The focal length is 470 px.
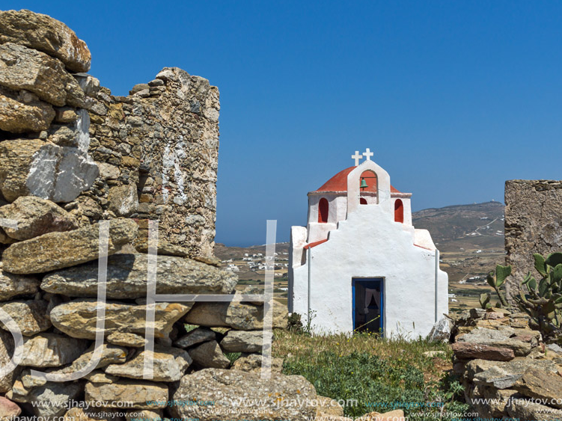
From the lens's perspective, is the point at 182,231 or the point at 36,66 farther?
the point at 182,231

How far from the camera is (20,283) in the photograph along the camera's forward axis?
3.31 meters

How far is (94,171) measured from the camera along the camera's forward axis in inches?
167

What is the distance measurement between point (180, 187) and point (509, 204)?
7.04m

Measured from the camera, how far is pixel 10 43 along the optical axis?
3403mm

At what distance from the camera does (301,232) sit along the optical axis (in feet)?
43.7

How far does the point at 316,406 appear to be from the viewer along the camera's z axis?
3.81 meters

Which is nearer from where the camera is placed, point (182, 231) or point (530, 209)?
point (182, 231)

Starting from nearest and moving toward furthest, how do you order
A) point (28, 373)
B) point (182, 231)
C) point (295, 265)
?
point (28, 373)
point (182, 231)
point (295, 265)

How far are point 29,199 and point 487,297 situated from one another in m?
8.40

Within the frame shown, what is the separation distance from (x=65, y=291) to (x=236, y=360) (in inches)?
55.6

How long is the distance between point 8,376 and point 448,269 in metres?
52.8

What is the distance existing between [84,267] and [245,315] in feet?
4.06

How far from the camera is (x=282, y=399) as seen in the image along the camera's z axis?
3315 millimetres

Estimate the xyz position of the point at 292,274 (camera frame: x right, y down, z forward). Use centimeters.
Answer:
(29, 163, 1211)

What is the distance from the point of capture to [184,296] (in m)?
3.52

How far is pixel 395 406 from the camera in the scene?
452 cm

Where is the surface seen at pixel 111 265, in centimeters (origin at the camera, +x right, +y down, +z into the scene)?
(-120, 39, 334)

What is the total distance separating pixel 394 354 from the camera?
7.37 metres

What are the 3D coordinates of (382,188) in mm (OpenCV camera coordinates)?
(2513, -540, 11799)

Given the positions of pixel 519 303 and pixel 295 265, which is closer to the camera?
pixel 519 303

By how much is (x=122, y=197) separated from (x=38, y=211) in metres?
2.71

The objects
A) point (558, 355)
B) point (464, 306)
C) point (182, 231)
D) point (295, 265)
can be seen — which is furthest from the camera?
point (464, 306)
